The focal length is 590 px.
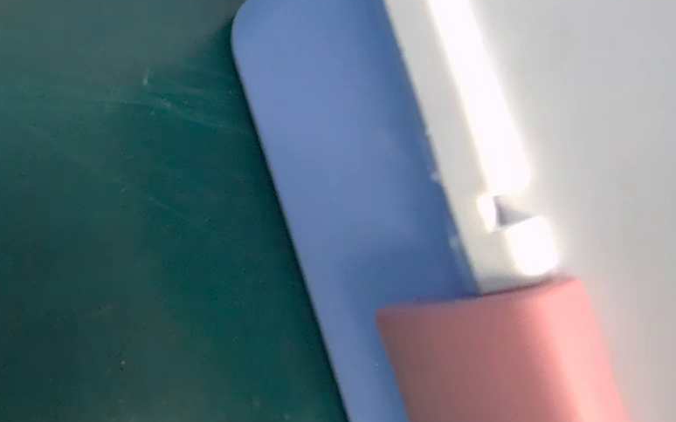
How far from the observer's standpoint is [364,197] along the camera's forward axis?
153 millimetres

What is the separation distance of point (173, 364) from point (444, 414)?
0.07 m

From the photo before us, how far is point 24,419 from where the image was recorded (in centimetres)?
12.9

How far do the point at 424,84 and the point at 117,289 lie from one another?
3.57 inches

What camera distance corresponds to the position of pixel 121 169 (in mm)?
158

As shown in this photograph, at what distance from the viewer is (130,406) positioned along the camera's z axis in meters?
0.15

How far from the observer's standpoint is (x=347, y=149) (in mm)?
153

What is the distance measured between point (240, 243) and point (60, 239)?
0.06m

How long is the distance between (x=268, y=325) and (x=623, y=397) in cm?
9.0

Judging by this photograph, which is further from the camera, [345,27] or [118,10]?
[118,10]

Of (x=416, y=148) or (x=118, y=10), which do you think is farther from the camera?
(x=118, y=10)

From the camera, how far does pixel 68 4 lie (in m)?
0.15

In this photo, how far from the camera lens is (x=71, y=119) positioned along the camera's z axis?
150 mm

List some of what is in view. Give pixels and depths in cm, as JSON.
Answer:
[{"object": "pink-red latch", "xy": [512, 409], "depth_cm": 12.9}]

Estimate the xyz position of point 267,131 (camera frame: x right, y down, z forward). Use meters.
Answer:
(-0.022, -0.022, 0.178)

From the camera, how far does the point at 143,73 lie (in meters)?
0.17

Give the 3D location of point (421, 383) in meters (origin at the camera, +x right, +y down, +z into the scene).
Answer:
(0.016, 0.036, 0.144)

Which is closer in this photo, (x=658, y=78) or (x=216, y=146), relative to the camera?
(x=658, y=78)
